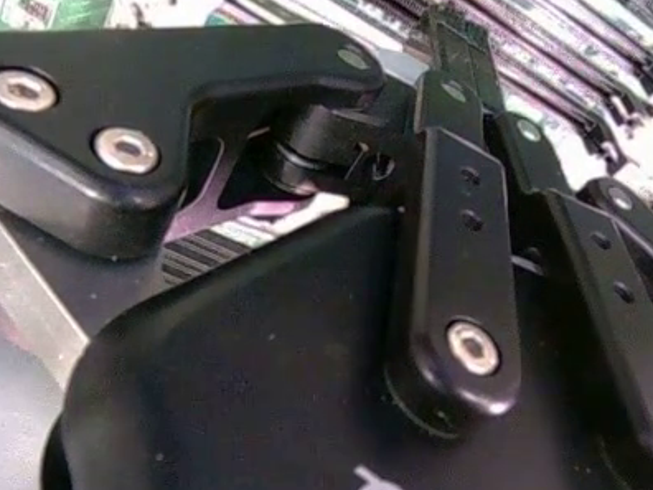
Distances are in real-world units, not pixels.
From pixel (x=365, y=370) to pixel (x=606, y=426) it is 2.7cm.
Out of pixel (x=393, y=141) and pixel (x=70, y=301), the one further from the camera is pixel (x=393, y=141).
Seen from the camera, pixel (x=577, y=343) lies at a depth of 7.6cm.
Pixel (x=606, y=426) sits 6.7cm from the camera.
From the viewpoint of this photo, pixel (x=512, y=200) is 10.2cm away.
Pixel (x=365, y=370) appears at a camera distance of 6.3cm.
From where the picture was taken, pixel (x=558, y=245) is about 8.8cm away.
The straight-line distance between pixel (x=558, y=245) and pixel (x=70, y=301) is 6.1cm.
